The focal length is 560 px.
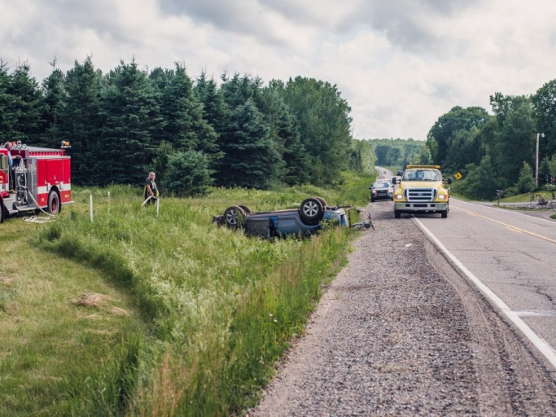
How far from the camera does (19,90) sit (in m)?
38.6

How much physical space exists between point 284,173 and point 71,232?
36.1m

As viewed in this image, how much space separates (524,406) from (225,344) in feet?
9.35

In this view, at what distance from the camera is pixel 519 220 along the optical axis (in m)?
25.1

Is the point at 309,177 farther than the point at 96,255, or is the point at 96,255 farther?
the point at 309,177

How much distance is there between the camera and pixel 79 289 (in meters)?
11.3

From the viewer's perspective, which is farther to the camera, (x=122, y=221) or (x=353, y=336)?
(x=122, y=221)

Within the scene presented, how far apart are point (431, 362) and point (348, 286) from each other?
13.9 feet

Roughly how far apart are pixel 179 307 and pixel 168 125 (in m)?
33.0

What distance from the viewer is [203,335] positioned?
232 inches

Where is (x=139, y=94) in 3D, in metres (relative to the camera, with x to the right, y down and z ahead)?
(-9.15, -7.56, 36.93)

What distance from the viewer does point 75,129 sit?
39.2m

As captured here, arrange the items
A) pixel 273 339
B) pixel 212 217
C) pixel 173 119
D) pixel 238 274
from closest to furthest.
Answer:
1. pixel 273 339
2. pixel 238 274
3. pixel 212 217
4. pixel 173 119

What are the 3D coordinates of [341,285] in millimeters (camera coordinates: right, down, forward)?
(1142, 1385, 10124)

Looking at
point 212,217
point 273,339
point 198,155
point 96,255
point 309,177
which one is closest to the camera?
point 273,339

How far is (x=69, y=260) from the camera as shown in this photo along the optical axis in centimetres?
1333

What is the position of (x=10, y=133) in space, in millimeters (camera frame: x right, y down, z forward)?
(-17856, -4981, 37212)

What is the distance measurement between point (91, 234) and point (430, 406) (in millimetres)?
11941

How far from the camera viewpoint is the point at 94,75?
134 ft

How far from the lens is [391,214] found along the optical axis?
26571mm

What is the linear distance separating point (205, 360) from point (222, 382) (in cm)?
36

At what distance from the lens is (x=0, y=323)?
30.0 feet

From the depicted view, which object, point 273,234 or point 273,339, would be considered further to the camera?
point 273,234
